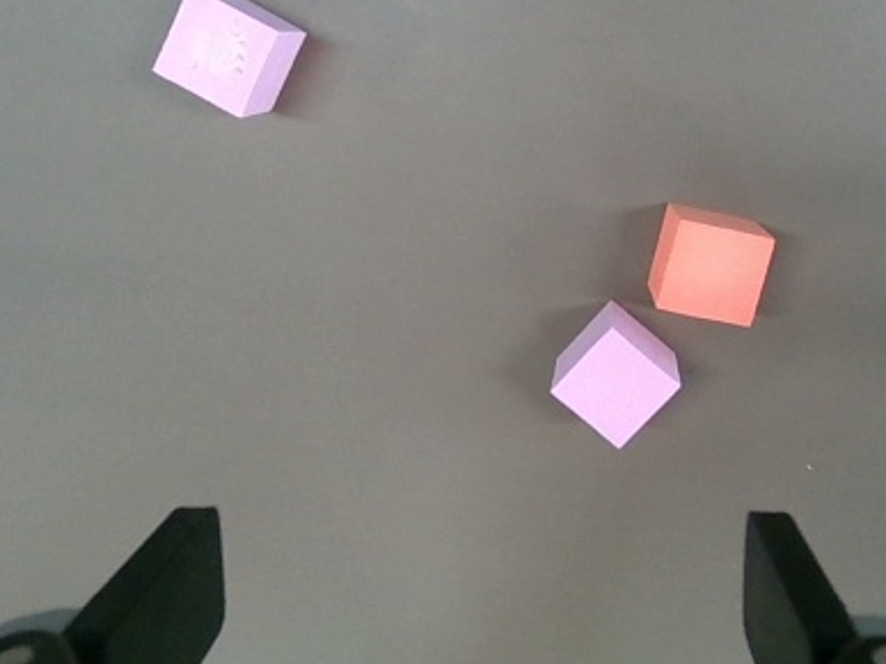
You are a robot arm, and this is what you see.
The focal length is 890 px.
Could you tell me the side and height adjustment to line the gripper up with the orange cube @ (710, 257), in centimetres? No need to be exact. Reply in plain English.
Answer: To point right at the orange cube @ (710, 257), I need to shift 12 cm right and 1 cm up.
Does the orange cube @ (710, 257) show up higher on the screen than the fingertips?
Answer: Yes.
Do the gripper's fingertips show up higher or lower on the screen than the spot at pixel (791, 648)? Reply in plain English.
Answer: The gripper's fingertips are higher in the photo.
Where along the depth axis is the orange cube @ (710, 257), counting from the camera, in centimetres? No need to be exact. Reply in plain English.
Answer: From the lens, the orange cube @ (710, 257) is about 56 cm away.
